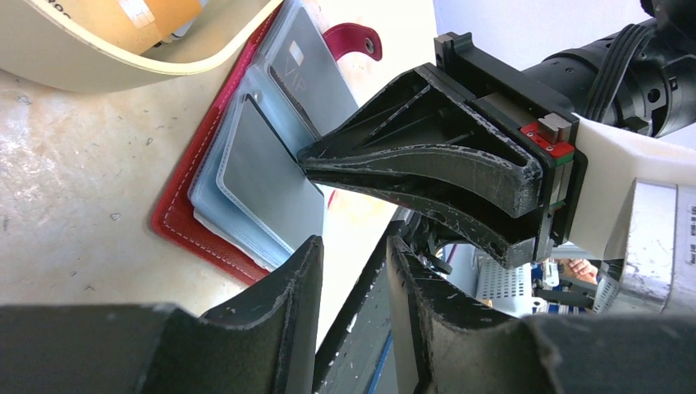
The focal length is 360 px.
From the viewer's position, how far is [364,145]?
0.180m

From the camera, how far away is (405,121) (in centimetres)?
17.8

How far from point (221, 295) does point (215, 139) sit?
2.60 inches

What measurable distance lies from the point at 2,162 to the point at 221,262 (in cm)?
7.6

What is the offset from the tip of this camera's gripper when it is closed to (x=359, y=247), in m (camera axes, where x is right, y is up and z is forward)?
(0.004, -0.020, 0.128)

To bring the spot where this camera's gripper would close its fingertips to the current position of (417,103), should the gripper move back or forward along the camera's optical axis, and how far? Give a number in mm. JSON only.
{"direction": "forward", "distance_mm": 25}

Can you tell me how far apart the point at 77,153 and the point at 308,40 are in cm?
13.1

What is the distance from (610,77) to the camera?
147 mm

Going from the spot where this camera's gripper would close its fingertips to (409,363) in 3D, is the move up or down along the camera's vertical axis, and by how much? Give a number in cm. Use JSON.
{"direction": "down", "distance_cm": 2.1}

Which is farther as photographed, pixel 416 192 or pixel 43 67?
pixel 416 192

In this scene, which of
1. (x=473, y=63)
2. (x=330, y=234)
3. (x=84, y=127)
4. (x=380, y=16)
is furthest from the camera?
(x=380, y=16)

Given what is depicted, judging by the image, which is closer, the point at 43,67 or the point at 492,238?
the point at 43,67

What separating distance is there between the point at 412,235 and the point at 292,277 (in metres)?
0.287

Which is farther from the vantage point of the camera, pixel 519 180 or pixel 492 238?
pixel 492 238

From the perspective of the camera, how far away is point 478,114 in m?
0.144

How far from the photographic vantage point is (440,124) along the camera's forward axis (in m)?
0.170

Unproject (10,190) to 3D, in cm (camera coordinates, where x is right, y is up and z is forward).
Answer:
(-8.9, 0.2, 9.1)

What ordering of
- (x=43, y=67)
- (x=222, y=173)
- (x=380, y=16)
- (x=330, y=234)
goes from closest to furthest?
(x=43, y=67)
(x=222, y=173)
(x=330, y=234)
(x=380, y=16)

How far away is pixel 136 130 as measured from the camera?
12.1 cm

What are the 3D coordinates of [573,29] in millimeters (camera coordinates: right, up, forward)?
(348, 267, 556)

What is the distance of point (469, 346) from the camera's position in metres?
0.044

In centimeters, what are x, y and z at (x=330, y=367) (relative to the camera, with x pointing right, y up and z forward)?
(-1.5, -11.0, 22.8)

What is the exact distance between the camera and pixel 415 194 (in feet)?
0.569

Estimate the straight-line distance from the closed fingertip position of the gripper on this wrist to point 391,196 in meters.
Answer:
0.043

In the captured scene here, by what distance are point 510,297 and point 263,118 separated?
26.11 inches

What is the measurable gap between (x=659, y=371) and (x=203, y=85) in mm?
159

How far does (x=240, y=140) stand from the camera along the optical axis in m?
0.153
